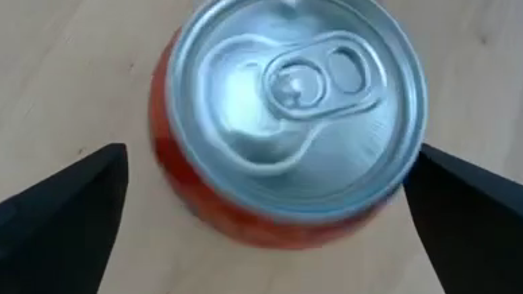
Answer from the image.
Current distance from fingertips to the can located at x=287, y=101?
22 millimetres
